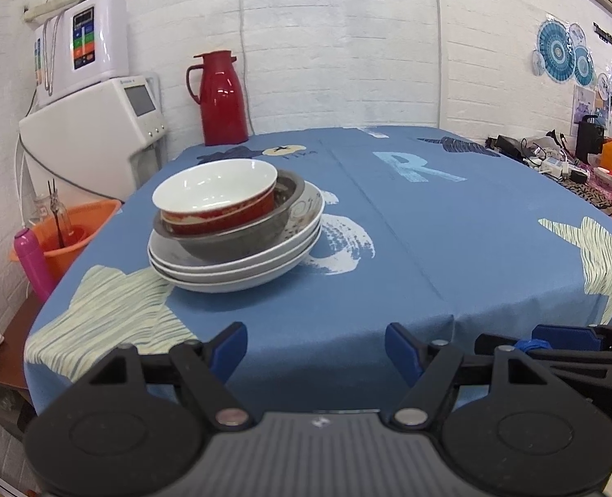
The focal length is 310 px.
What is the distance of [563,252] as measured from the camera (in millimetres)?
274

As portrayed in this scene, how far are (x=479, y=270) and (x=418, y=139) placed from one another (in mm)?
627

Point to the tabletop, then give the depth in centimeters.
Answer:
[457,244], 30.5 centimeters

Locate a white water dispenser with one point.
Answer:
(96, 132)

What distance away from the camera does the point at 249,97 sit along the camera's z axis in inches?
35.10

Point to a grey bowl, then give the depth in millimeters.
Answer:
(236,241), 229 millimeters

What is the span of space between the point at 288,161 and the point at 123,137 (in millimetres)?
475

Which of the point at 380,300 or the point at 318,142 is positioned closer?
the point at 380,300

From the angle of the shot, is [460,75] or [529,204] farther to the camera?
[460,75]

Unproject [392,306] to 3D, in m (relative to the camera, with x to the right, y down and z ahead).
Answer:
(0.069, 0.046, 0.235)

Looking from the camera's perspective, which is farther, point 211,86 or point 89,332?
point 211,86

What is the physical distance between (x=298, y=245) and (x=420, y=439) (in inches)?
8.09

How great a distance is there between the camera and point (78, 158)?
0.668m

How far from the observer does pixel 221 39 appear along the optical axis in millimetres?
778

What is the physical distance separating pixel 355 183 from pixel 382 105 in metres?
0.635

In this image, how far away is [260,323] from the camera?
0.755 ft

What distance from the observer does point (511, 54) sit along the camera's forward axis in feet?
2.765

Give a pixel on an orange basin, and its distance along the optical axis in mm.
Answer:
[71, 236], 646 mm

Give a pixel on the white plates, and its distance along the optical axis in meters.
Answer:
(247, 273), 0.230 meters

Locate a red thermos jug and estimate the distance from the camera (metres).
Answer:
(221,98), 0.783 metres

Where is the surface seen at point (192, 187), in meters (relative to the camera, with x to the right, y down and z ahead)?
(-0.112, -0.060, 0.284)

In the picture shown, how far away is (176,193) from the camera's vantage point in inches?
10.54

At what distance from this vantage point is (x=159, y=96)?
83.1cm
